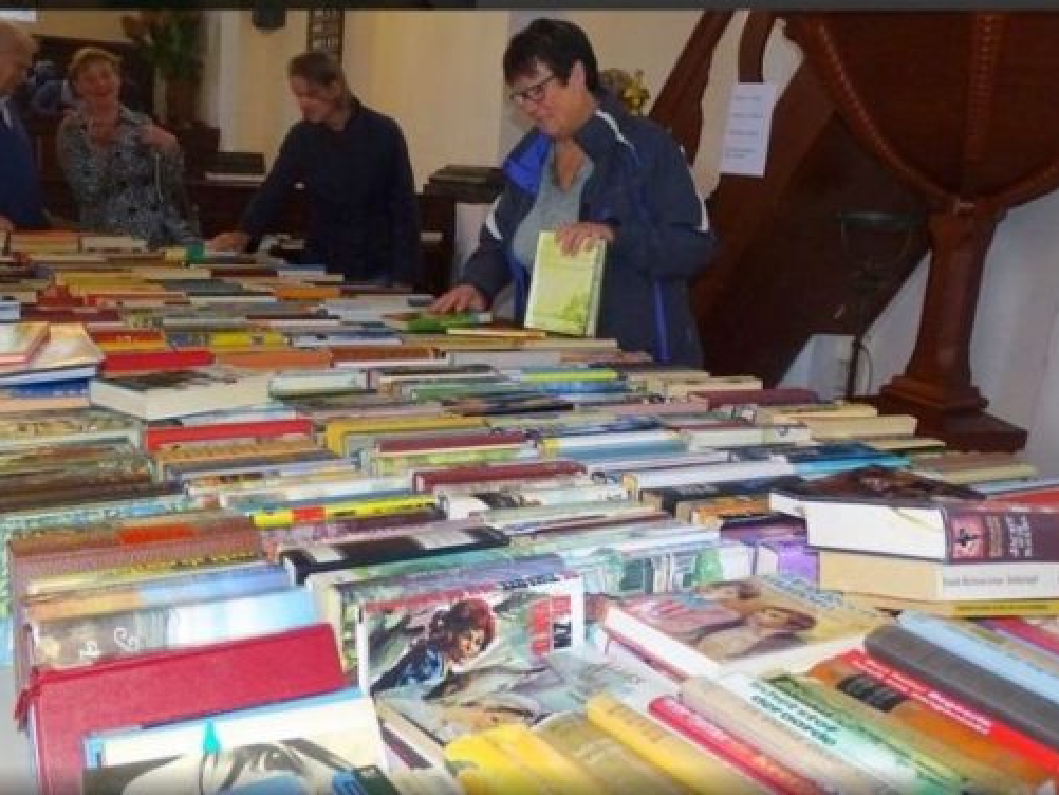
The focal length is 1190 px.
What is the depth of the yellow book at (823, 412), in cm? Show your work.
Edge pixels: (753, 417), (875, 407)
Physical span ≈ 18.7 cm
Apparent span = √((875 − 753)² + (417 − 407)²) = 122 px
Depth = focal length × physical span ÷ apparent span = 1190 × 18.7 ÷ 122 = 182.4 cm
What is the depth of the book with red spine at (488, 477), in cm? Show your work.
Edge pixels: (411, 481), (580, 463)
Physical span ≈ 20.2 cm
Apparent span = √((580 − 411)² + (481 − 463)²) = 170 px
Depth = focal length × physical span ÷ apparent span = 1190 × 20.2 ÷ 170 = 141.4 cm
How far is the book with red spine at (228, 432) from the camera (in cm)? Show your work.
Edge pixels: (143, 439), (312, 426)
Physical span ≈ 21.9 cm
Apparent span = √((312 − 143)² + (439 − 426)²) = 169 px
Depth = focal length × physical span ÷ apparent span = 1190 × 21.9 ÷ 169 = 154.2 cm
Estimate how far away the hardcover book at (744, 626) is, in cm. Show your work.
Edge pixels: (603, 627), (887, 618)
Physical span ≈ 25.1 cm
Apparent span = √((887 − 603)² + (627 − 618)²) = 284 px
Depth = focal length × physical span ÷ apparent span = 1190 × 25.1 ÷ 284 = 105.2 cm
